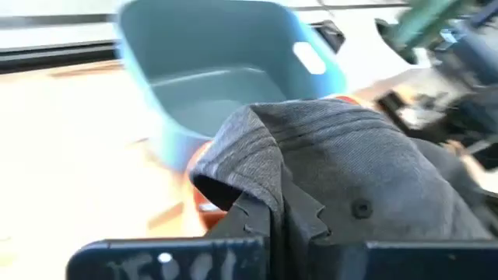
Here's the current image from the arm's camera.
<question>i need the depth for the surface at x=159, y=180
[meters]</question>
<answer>0.311 m, roughly.</answer>
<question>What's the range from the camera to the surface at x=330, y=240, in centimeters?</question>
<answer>The surface at x=330, y=240 sits about 5.7 cm away.</answer>
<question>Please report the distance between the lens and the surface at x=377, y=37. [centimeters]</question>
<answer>Its depth is about 45.4 cm.</answer>
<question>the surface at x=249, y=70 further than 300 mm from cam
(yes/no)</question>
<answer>Yes.</answer>
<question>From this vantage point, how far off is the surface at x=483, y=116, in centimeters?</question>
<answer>Its depth is about 45.6 cm.</answer>
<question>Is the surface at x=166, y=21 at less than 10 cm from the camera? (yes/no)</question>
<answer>No.</answer>
